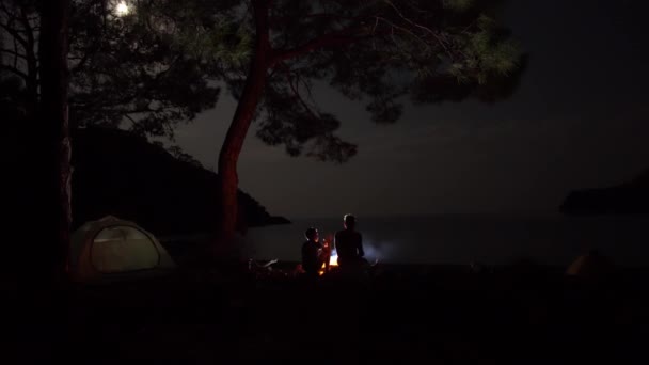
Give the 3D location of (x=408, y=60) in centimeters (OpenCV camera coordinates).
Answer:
(165, -241, 1007)

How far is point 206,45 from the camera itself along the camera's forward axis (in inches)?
317

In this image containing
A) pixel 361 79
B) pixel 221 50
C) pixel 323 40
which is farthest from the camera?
pixel 361 79

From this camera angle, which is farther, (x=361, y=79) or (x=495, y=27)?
(x=361, y=79)

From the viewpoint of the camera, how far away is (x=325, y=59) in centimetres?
1161

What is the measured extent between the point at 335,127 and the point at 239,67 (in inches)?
101

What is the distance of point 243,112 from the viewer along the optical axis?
30.6 feet

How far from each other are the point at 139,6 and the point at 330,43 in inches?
136

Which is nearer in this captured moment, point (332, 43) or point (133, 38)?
point (332, 43)

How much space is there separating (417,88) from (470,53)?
2.76 metres

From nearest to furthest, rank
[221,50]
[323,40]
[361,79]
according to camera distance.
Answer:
[221,50] < [323,40] < [361,79]

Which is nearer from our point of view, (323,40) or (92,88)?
(323,40)

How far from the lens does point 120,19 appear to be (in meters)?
10.6

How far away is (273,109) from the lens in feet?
39.1

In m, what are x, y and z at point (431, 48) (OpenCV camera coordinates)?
(1.95, -2.44, 9.28)

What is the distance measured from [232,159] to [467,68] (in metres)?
4.49

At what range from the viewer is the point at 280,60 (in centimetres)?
968

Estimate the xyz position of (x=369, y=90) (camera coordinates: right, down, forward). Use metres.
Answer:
(1.05, -2.14, 11.84)

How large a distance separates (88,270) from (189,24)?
13.7ft

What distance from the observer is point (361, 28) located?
9.46m

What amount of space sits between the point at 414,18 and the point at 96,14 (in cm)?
717

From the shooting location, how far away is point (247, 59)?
29.3 feet

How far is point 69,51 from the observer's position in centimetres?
1220
